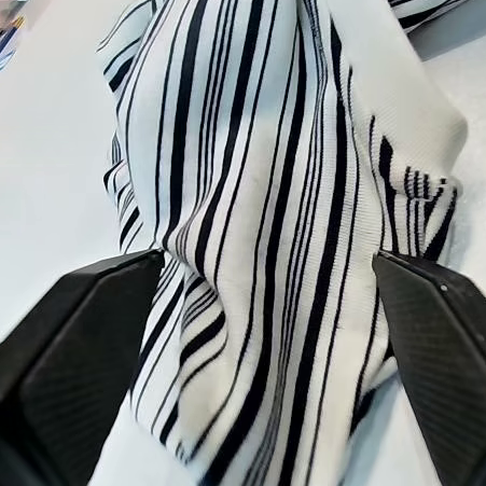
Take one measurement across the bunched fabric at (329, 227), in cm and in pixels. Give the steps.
Physical size: about 12.3 cm
Edges: (121, 227), (449, 227)
Apparent size = 449 - 121 = 328 px
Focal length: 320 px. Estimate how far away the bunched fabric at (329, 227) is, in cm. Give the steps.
Distance from the camera = focal length * physical size / apparent size = 320 * 12.3 / 328 = 12.0 cm
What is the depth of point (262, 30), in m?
0.125
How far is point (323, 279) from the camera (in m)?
0.106
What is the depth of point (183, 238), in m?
0.111
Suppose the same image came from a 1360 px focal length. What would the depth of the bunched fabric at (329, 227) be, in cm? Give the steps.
Distance from the camera = focal length * physical size / apparent size = 1360 * 12.3 / 328 = 51.0 cm
